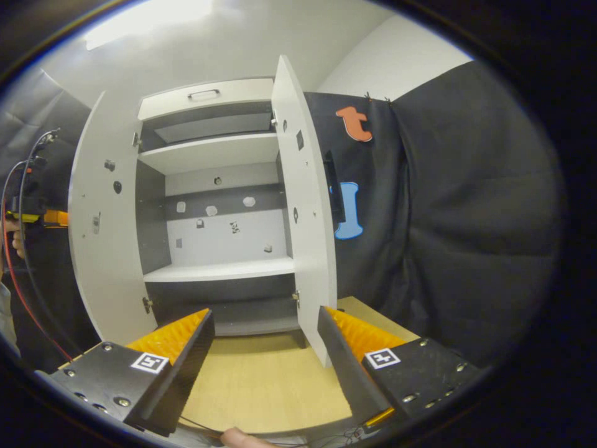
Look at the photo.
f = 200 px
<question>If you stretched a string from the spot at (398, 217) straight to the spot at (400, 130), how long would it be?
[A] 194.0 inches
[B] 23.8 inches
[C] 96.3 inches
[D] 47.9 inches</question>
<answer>B</answer>
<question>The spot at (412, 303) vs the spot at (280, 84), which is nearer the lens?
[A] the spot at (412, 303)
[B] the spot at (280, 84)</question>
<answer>B</answer>
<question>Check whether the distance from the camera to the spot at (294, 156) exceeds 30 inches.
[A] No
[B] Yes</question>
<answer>A</answer>
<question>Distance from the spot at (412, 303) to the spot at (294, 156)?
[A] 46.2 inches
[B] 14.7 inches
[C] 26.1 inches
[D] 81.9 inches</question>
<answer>A</answer>
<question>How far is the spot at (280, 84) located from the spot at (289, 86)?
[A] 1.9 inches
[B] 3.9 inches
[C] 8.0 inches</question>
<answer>B</answer>
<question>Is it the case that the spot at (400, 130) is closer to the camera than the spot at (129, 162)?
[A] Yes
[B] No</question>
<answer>B</answer>
